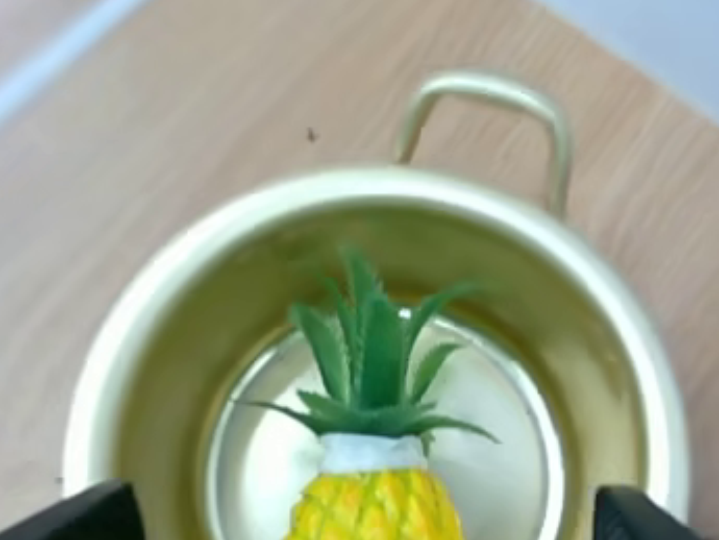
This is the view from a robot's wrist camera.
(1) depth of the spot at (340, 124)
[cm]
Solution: 33.2 cm.
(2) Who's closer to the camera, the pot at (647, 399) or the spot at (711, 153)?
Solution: The pot at (647, 399).
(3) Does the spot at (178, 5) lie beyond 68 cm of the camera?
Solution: No.
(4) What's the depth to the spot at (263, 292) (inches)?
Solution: 10.3 in.
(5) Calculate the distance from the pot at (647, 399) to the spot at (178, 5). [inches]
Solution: 10.1 in.
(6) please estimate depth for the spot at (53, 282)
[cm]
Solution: 31.1 cm.
